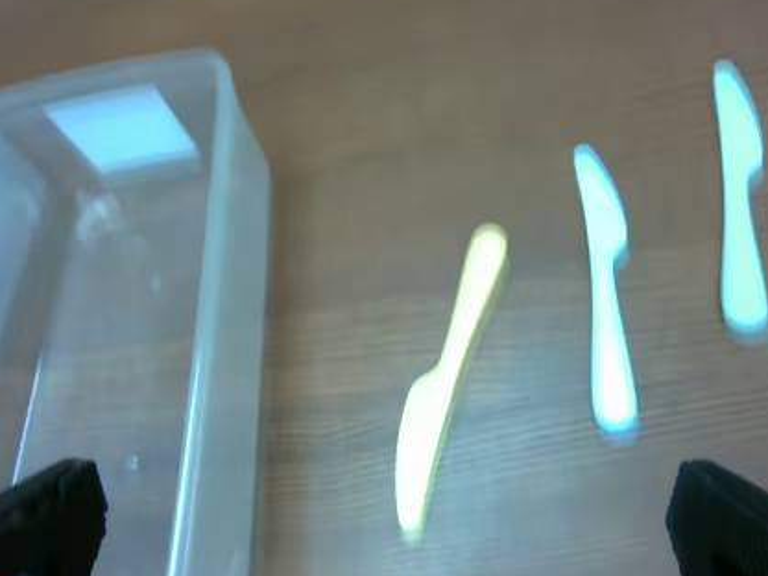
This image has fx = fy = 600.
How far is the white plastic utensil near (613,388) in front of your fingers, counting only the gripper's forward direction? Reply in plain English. 0.193 m along the approach axis.
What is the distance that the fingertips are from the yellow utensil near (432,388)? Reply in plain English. Estimated at 0.247 m.
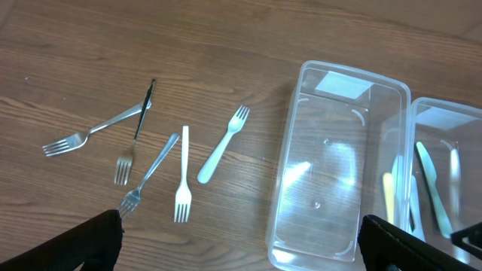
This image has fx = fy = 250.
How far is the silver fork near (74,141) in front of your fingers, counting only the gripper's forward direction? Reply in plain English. 0.309 m along the approach axis.
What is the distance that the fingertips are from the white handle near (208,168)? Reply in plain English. Estimated at 0.347 m.
